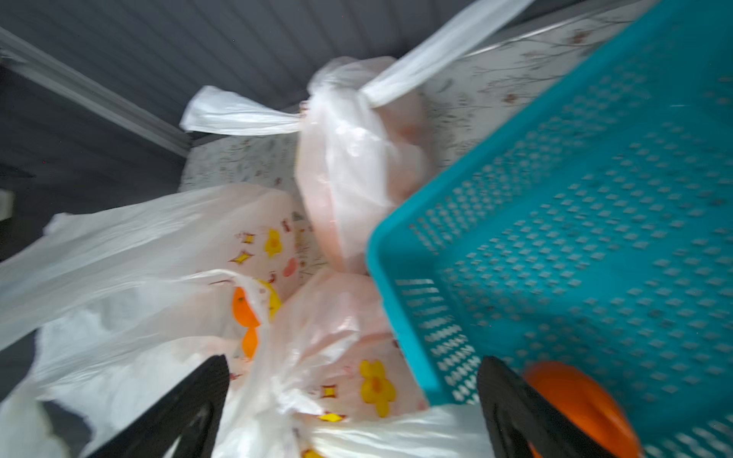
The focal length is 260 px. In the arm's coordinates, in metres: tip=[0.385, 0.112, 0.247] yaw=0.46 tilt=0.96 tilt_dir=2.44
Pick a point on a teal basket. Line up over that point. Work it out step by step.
Teal basket: at (558, 252)
Spot straight below the gripper: (446, 353)
Offset right in the picture ≈ 0.106 m
Offset up in the picture ≈ 0.087 m
Picture right, in the arm's axes = (cos(yaw), sin(yaw)) = (cos(0.46), sin(0.46)) = (0.896, 0.444)
Picture up, in the arm's axes = (-sin(yaw), cos(yaw)) = (-0.444, 0.896)
Move = offset right × picture right + offset up × picture up = 0.106 × (0.896, 0.444) + 0.087 × (-0.444, 0.896) = (0.056, 0.125) m
New position = tip + move = (0.385, 0.112) + (0.056, 0.125) = (0.441, 0.237) m
Length of the move = √(0.056² + 0.125²) = 0.137 m
Lined up already (within 0.02 m)? 0.137 ≥ 0.02, so no
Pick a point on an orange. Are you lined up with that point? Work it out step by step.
Orange: at (576, 395)
Spot straight below the gripper: (446, 353)
Offset right in the picture ≈ 0.084 m
Offset up in the picture ≈ -0.023 m
Picture right, in the arm's axes = (cos(yaw), sin(yaw)) = (cos(0.46), sin(0.46)) = (0.896, 0.444)
Picture up, in the arm's axes = (-sin(yaw), cos(yaw)) = (-0.444, 0.896)
Move = offset right × picture right + offset up × picture up = 0.084 × (0.896, 0.444) + (-0.023) × (-0.444, 0.896) = (0.085, 0.017) m
New position = tip + move = (0.385, 0.112) + (0.085, 0.017) = (0.470, 0.129) m
Length of the move = √(0.085² + 0.017²) = 0.087 m
Lined up (within 0.02 m)? 0.087 ≥ 0.02, so no
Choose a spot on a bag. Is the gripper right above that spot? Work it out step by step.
Bag: at (362, 166)
Spot straight below the gripper: (446, 353)
Offset right in the picture ≈ -0.047 m
Offset up in the picture ≈ 0.154 m
Picture right, in the arm's axes = (cos(yaw), sin(yaw)) = (cos(0.46), sin(0.46)) = (0.896, 0.444)
Picture up, in the arm's axes = (-sin(yaw), cos(yaw)) = (-0.444, 0.896)
Move = offset right × picture right + offset up × picture up = -0.047 × (0.896, 0.444) + 0.154 × (-0.444, 0.896) = (-0.110, 0.117) m
New position = tip + move = (0.385, 0.112) + (-0.110, 0.117) = (0.275, 0.229) m
Length of the move = √((-0.110)² + 0.117²) = 0.161 m
Lined up (within 0.02 m)? 0.161 ≥ 0.02, so no
